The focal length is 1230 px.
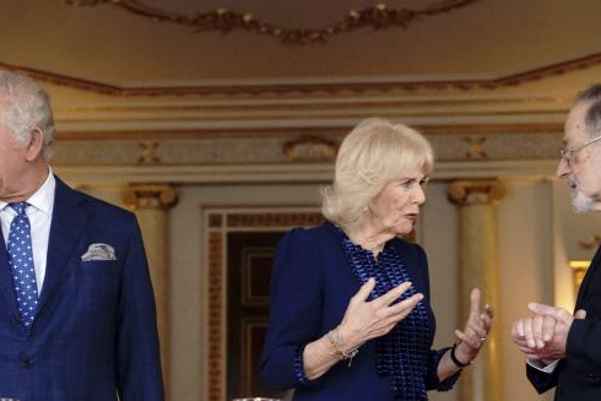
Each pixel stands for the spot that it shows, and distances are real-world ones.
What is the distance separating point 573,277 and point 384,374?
24.3 feet

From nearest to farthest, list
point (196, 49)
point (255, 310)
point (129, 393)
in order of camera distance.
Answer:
point (129, 393) < point (196, 49) < point (255, 310)

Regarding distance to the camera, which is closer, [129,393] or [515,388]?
[129,393]

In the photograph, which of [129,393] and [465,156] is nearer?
[129,393]

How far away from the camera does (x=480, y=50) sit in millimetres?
8503

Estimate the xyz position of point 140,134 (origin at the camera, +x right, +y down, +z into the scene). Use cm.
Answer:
(-129, -54, 989)

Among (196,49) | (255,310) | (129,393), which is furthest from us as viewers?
(255,310)

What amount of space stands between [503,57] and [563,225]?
1.79 metres

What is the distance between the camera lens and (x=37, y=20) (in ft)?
24.9

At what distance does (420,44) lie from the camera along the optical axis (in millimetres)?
8350

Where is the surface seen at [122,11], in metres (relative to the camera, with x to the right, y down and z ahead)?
(-1.09, -1.15, 7.52)

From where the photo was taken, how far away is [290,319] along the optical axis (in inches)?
104

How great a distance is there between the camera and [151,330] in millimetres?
2553

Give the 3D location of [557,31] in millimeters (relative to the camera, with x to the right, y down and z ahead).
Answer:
(1628, -1072, 8092)

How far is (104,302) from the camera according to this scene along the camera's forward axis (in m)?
2.49

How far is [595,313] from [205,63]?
6.47 metres

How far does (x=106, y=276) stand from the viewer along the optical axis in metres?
2.51

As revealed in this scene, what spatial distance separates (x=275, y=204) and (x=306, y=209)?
9.9 inches

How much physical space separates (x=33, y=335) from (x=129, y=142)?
25.1 feet

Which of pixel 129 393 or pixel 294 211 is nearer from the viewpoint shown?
pixel 129 393

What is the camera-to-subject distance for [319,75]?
902 centimetres

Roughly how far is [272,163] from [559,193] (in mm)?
2270

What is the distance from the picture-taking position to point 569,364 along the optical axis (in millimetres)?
2393
